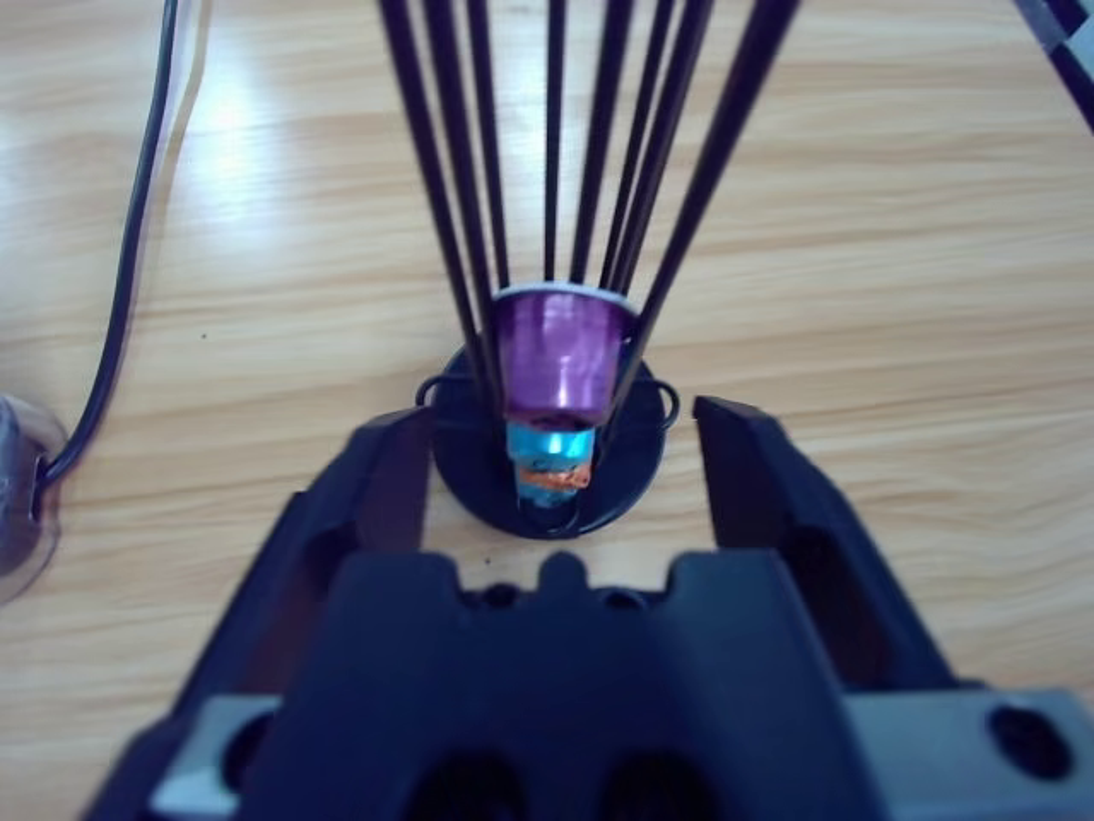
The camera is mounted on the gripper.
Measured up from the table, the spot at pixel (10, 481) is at 2.8 cm.
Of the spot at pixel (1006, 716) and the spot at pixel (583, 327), the spot at pixel (583, 327) is lower.
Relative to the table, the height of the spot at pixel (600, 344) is 14.0 cm.
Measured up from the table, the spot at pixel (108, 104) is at 0.0 cm.
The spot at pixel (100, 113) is 0.0 cm above the table.
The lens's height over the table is 23.0 cm.
